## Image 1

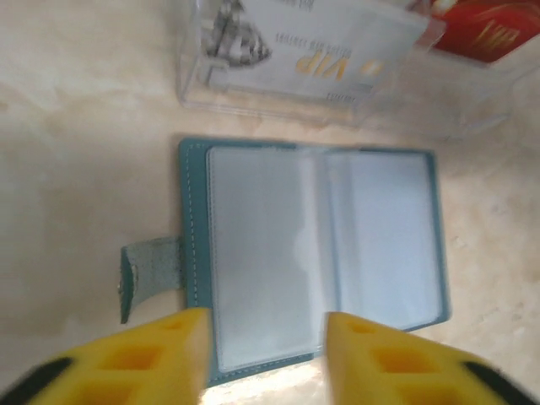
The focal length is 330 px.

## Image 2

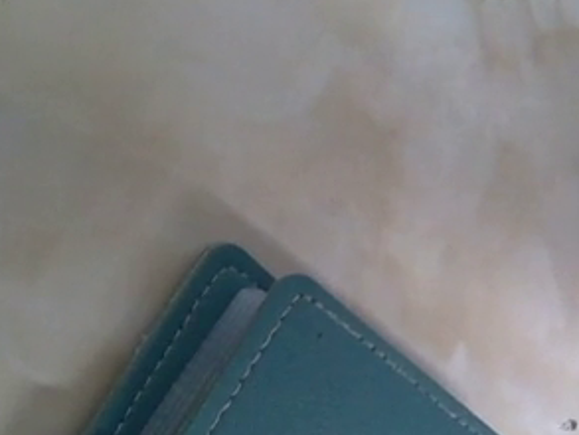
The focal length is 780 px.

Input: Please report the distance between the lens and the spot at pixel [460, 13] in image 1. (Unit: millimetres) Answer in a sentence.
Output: The spot at pixel [460, 13] in image 1 is at a depth of 155 mm.
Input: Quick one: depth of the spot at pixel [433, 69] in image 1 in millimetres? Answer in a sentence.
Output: From where the picture was taken, the spot at pixel [433, 69] in image 1 is about 225 mm away.
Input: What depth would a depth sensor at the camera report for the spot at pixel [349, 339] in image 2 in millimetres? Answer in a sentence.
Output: The distance from the camera to the spot at pixel [349, 339] in image 2 is 129 mm.
